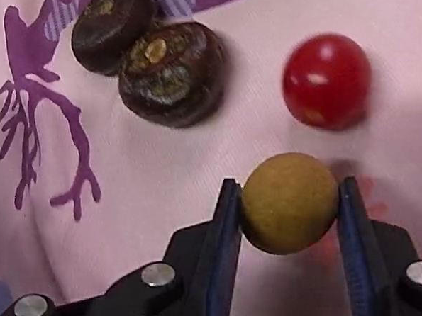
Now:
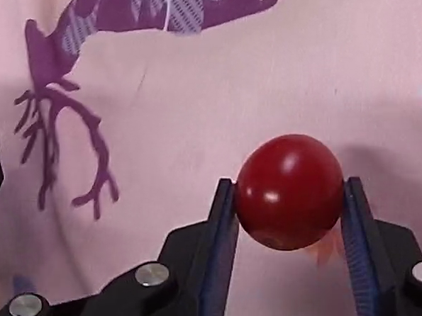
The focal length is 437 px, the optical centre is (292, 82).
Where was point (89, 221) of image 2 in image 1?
[68, 223]
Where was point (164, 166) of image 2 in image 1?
[150, 161]
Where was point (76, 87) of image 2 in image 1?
[56, 77]
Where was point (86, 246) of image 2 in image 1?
[65, 250]
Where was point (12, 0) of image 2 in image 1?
out of view
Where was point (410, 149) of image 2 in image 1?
out of view
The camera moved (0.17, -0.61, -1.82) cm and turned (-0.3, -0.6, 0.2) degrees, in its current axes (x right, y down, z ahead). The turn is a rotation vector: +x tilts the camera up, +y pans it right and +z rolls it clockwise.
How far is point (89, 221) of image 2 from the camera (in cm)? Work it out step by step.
Same point in image 1: (68, 223)
Lens distortion: too large to triangulate
Estimated depth ≈ 17.9 cm
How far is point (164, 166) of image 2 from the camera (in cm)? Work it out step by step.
Same point in image 1: (150, 161)
Lens distortion: too large to triangulate
Estimated depth ≈ 18.2 cm
